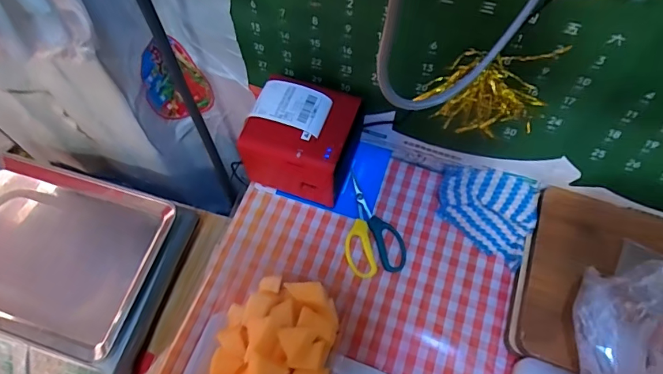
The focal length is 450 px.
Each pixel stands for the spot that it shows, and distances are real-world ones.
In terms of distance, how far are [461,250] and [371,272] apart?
0.122 m

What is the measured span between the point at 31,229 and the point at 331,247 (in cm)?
47.6

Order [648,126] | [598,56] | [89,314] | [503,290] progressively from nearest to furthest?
[598,56]
[648,126]
[503,290]
[89,314]

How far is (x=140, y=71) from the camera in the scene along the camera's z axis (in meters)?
0.584

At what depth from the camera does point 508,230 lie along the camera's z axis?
0.581m

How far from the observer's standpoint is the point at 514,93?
44.7 cm

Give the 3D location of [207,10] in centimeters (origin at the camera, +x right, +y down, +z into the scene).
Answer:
(-15.1, -21.5, 53.9)

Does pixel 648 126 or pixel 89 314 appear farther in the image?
pixel 89 314

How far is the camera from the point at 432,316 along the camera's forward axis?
54.4 cm

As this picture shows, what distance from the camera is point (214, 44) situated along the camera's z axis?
581 mm

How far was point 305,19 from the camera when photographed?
0.491 m

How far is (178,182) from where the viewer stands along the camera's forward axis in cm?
81.7

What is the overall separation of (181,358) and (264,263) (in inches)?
5.77

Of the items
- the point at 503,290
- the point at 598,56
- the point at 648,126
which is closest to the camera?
the point at 598,56

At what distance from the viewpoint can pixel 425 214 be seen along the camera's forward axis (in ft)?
1.998

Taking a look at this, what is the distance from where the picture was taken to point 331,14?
0.471 meters

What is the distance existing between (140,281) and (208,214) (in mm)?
212

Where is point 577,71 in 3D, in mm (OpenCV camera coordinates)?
(246, -116, 451)

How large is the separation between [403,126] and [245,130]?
0.204 m

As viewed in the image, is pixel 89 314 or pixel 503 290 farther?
pixel 89 314

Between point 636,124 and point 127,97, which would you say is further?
point 127,97

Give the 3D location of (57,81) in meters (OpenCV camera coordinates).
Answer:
(-0.351, -0.136, 0.564)

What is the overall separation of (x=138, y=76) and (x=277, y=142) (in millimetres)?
230
